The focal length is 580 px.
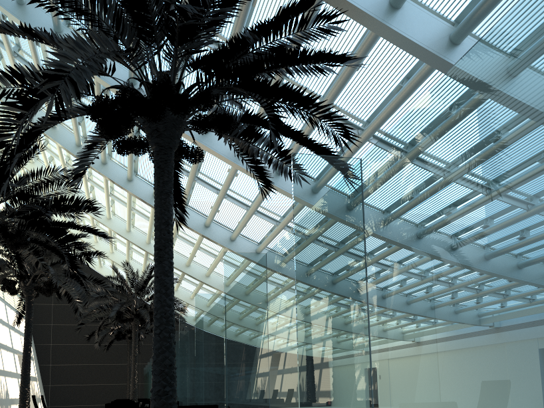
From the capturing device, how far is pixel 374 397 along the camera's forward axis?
3.65 meters

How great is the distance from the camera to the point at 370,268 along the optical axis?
389cm

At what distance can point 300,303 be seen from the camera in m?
3.76

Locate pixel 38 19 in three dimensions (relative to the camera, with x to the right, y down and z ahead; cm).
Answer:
(-511, -396, 1364)

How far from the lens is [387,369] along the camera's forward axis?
11.5ft

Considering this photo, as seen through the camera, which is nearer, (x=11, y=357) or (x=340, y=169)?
(x=340, y=169)

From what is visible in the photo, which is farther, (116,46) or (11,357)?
(11,357)

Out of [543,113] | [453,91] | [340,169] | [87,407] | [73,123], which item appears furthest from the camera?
[87,407]

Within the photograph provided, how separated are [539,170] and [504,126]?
0.33 meters

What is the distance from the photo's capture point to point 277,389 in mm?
5964

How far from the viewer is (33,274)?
16705 millimetres

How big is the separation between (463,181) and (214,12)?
4.71 metres

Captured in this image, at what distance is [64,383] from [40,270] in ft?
68.6

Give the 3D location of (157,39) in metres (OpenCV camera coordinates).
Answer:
(-1.40, -1.98, 7.60)

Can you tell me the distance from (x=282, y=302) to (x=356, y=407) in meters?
2.40

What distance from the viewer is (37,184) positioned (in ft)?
41.6

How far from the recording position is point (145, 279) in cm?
2508

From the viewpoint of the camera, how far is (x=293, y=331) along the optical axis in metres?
5.52

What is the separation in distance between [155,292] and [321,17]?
3887mm

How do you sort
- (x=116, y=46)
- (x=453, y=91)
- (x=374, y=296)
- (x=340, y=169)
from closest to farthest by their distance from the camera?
(x=453, y=91)
(x=374, y=296)
(x=340, y=169)
(x=116, y=46)

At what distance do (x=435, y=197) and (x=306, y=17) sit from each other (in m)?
4.96

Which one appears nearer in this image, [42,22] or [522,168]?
[522,168]

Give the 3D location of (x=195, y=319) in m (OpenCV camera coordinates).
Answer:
(-1.23, 1.85, 9.16)
